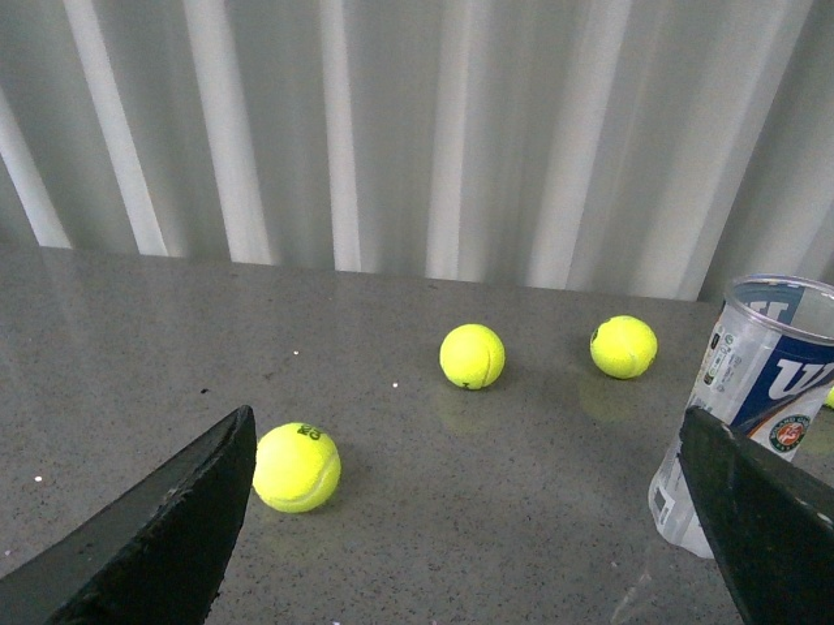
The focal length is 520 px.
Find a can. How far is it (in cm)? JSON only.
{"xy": [765, 374], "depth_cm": 30.4}
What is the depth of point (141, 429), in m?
0.47
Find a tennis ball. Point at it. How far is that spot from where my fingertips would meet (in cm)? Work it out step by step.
Where the fingertips would meet: pixel (462, 429), depth ≈ 10.2 cm
Tennis ball: pixel (296, 458), depth ≈ 37.9 cm
Ahead = object depth - fingertip depth = 37.9 - 10.2 = 27.7 cm
Right of the fingertips ≈ -9.6 cm
Down from the fingertips ≈ 8.0 cm
Total distance = √(ahead² + right² + down²) = √(27.7² + (-9.6)² + 8.0²) = 30.4 cm
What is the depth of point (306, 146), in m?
0.69
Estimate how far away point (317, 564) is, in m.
0.37
